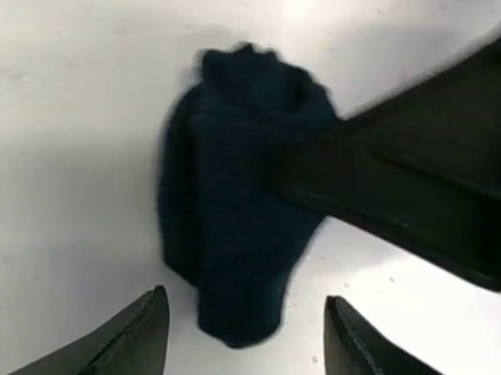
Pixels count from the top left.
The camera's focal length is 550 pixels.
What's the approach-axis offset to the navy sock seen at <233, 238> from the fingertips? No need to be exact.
approx. 3 centimeters
